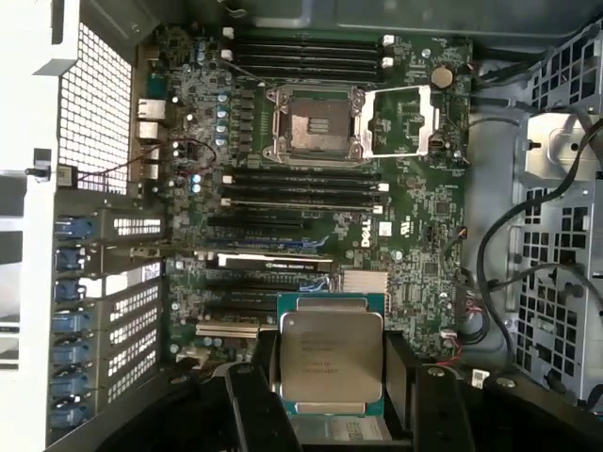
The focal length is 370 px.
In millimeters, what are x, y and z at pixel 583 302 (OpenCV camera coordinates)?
(216, 55, 282)

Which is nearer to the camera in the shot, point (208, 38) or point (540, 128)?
point (540, 128)

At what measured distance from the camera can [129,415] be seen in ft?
0.282

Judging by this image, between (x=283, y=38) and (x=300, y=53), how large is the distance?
2.2 centimetres

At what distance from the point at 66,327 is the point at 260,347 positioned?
0.166 metres

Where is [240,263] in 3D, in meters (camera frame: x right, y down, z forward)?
(-0.048, 0.025, 0.288)

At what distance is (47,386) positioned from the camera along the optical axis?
0.693ft

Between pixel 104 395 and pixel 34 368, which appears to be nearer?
pixel 34 368

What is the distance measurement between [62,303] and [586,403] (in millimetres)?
382

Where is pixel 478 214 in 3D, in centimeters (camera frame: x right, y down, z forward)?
(17.6, -1.6, 37.2)

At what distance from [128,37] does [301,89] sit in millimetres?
152

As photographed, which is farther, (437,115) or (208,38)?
(208,38)

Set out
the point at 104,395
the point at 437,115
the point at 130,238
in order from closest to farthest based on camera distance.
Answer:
the point at 104,395 < the point at 130,238 < the point at 437,115

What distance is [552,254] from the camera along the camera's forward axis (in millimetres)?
322

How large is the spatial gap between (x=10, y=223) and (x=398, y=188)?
38.8 centimetres

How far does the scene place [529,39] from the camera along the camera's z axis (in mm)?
354

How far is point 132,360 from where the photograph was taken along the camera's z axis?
0.989ft

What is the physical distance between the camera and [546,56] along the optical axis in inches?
13.48

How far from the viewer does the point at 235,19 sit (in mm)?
342

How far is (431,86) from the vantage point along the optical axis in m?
0.355

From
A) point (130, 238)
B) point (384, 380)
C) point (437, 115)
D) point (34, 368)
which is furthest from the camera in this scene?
point (437, 115)

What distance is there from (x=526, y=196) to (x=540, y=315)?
0.379ft

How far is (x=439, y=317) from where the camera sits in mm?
359
